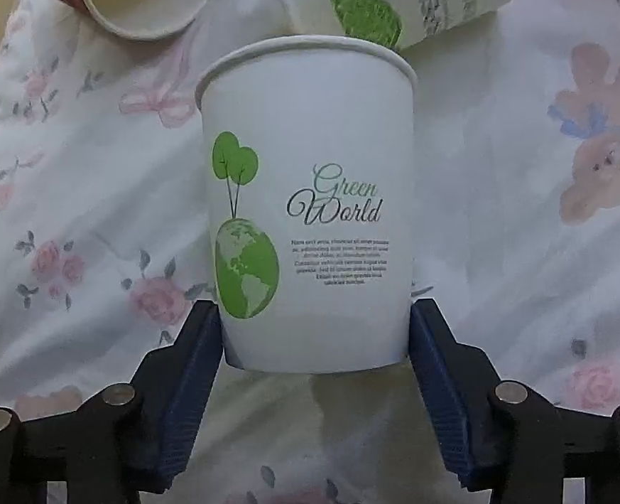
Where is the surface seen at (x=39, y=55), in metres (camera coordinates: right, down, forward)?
(-0.187, -0.128, 0.235)

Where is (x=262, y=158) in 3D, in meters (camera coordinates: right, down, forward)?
(-0.011, -0.022, 0.101)

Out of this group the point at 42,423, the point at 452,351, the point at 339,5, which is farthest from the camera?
the point at 339,5

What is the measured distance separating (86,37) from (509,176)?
25.4 cm

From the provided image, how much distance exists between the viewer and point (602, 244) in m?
0.120

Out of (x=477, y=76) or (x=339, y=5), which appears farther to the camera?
(x=477, y=76)

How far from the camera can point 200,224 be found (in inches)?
6.80

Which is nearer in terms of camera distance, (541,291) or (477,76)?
(541,291)

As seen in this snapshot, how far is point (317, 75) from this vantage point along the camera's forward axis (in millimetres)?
99

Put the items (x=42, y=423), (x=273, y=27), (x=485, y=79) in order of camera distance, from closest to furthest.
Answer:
(x=42, y=423) → (x=485, y=79) → (x=273, y=27)

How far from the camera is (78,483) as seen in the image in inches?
2.23

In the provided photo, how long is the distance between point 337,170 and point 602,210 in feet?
0.310

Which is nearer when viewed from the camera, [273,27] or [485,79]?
[485,79]

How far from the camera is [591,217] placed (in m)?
0.123

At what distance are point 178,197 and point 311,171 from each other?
96mm

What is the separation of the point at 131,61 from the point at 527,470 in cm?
24.3

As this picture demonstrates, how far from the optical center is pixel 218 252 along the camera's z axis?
112mm

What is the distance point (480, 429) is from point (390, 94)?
8.2 centimetres

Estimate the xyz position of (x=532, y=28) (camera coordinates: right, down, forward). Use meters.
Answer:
(0.091, -0.088, 0.143)

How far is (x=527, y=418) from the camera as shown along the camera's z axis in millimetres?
71

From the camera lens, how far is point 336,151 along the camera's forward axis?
0.326ft

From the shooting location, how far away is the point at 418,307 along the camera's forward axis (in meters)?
0.113

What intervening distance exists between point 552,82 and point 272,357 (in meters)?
0.138
